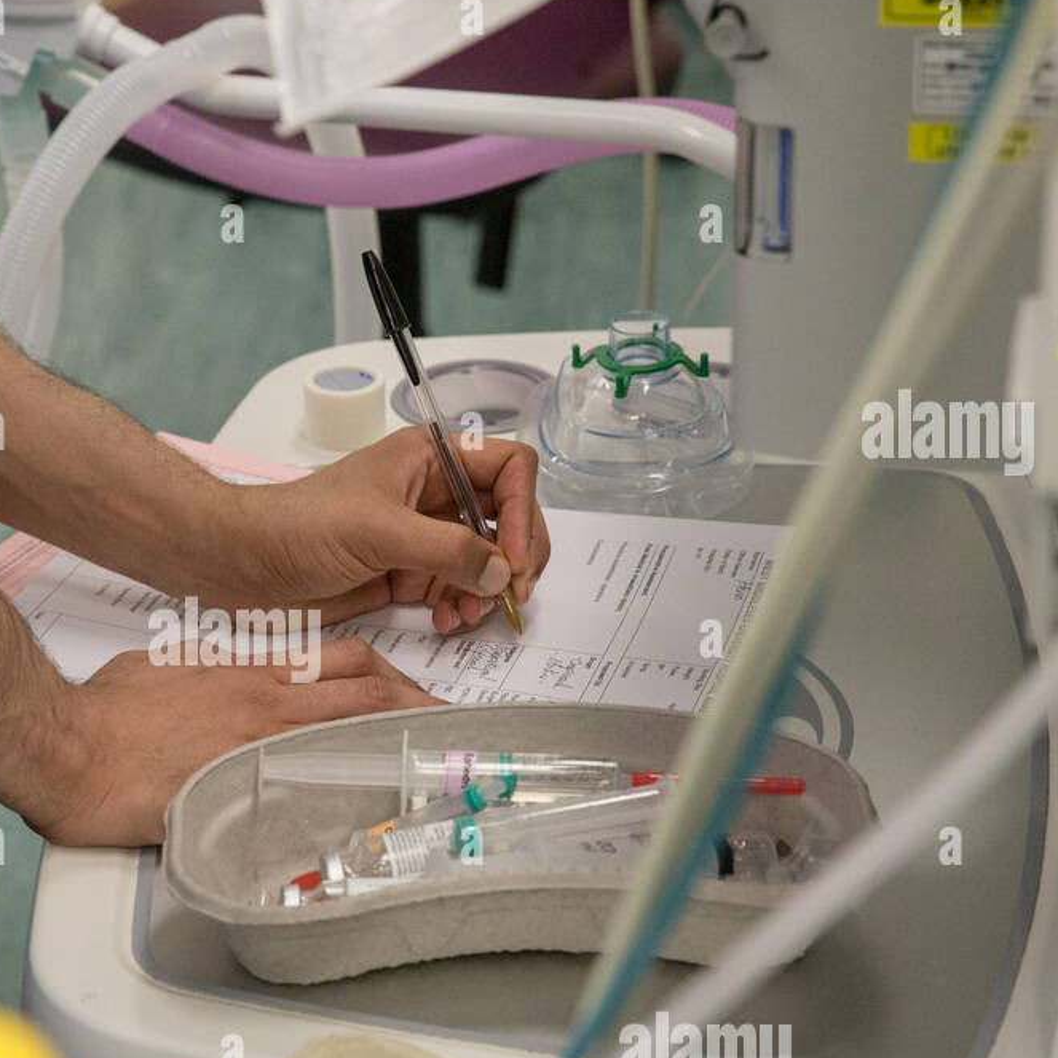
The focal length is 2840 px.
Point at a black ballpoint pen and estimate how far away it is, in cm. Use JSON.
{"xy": [430, 415], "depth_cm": 114.3}
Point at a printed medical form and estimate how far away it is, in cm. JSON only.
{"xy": [565, 643], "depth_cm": 103.1}
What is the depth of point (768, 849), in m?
0.889
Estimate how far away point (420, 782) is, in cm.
93.3
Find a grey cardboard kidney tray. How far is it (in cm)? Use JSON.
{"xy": [457, 904], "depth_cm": 86.5}
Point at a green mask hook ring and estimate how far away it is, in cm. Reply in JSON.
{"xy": [640, 367], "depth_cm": 115.7}
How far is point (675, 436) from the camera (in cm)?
115.2
